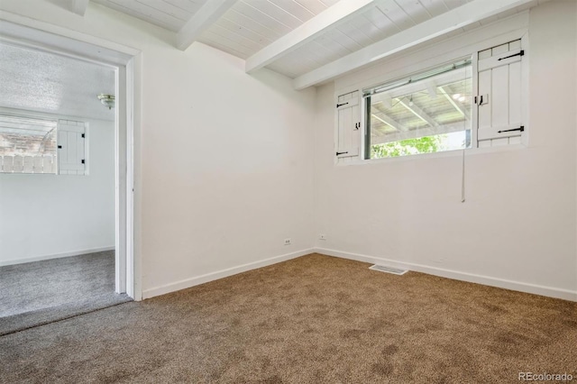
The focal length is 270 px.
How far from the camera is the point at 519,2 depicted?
6.92 ft

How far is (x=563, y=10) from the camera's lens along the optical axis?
2357 millimetres

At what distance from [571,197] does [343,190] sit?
2.30 meters

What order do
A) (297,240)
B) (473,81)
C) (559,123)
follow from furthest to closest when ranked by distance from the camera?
(297,240)
(473,81)
(559,123)

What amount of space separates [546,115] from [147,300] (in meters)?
3.99

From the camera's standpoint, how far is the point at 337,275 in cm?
312

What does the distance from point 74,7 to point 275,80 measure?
2.21 metres

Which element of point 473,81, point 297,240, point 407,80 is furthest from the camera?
point 297,240

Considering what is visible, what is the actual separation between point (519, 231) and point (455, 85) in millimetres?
1694

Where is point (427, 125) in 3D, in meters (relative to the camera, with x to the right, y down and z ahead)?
(1.68, -0.80, 3.23)

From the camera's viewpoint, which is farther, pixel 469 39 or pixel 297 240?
pixel 297 240

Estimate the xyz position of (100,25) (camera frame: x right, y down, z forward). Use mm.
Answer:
(-1604, -1420, 2287)

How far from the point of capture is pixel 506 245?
8.65 ft

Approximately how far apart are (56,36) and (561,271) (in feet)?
15.4

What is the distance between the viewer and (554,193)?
2.41m

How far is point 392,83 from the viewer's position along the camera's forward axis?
3498mm

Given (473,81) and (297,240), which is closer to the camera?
(473,81)

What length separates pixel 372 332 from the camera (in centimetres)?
184

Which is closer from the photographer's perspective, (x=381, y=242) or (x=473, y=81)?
(x=473, y=81)

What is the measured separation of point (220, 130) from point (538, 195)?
3238 millimetres

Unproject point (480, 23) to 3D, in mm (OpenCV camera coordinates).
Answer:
(1921, -1686, 2688)

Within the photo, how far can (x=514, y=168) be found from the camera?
259 cm

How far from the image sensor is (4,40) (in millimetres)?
2041
